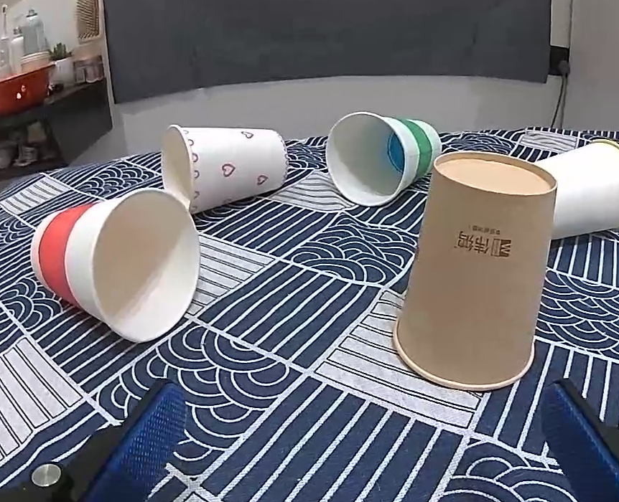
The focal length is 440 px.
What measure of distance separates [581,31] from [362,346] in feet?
3.956

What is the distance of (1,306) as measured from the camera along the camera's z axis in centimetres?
24.7

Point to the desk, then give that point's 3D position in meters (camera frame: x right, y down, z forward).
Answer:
[291, 481], at (-0.008, 0.082, 0.144)

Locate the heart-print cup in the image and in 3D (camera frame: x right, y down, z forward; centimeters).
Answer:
(226, 176), at (-6.2, -5.5, 32.4)

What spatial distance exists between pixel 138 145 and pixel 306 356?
101.9cm

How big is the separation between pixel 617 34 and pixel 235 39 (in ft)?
3.076

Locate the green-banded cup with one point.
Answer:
[384, 158]

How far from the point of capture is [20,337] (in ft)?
0.715

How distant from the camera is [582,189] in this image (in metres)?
0.252

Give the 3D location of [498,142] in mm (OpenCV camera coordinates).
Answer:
(230, -136, 498)

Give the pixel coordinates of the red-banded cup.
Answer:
[118, 273]

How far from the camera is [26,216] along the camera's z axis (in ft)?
1.249

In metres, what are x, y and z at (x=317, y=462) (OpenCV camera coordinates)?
(0.001, 0.078, 0.150)

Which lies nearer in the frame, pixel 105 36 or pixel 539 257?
pixel 539 257

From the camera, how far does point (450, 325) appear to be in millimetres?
168

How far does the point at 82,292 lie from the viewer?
0.189 meters

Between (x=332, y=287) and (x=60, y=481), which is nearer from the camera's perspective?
(x=60, y=481)

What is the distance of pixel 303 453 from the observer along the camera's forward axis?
0.507 ft

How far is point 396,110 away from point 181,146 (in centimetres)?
85.2

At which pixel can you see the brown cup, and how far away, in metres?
(474, 280), 0.155 metres

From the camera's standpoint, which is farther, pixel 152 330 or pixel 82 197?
pixel 82 197

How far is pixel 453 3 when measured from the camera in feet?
3.095
